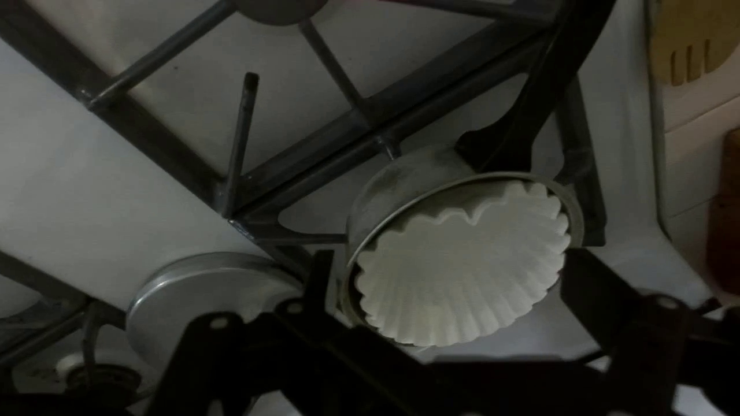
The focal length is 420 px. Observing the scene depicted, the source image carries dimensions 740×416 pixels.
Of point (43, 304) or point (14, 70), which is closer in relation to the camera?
point (14, 70)

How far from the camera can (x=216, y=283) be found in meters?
0.331

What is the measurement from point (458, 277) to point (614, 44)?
0.187m

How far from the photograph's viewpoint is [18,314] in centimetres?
32.0

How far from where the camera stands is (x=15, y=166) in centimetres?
26.1

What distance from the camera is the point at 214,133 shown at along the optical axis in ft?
0.940

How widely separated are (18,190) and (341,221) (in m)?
0.216

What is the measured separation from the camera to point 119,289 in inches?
13.65

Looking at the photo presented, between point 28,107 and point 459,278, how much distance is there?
11.21 inches

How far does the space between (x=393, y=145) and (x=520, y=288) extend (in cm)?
13.7

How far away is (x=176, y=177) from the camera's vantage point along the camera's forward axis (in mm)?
282

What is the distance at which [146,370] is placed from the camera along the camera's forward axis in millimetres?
454

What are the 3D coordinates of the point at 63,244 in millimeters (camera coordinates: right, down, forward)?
(-224, 24, 307)

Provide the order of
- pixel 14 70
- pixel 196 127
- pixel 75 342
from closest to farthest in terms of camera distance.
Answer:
pixel 14 70
pixel 196 127
pixel 75 342

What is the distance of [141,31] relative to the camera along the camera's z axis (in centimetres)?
24.2

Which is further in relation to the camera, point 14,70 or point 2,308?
point 2,308

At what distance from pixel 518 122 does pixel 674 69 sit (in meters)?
0.155

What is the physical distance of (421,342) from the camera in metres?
0.309

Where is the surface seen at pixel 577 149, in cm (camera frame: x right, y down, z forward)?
(16.1, -4.9, 33.3)

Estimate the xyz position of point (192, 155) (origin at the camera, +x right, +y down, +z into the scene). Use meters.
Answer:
(-0.123, -0.038, 0.290)

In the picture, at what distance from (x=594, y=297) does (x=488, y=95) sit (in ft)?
0.616

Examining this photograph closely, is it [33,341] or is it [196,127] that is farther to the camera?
[33,341]

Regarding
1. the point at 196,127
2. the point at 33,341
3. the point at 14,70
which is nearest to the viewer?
the point at 14,70
